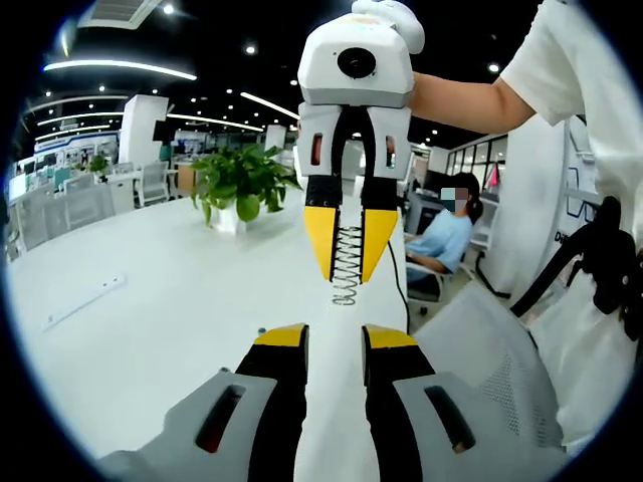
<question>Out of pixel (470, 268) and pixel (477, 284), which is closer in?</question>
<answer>pixel (477, 284)</answer>
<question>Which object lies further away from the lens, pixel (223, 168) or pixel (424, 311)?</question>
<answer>pixel (424, 311)</answer>
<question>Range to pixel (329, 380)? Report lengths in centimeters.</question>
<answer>24.3</answer>
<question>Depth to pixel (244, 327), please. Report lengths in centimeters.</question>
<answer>30.7</answer>
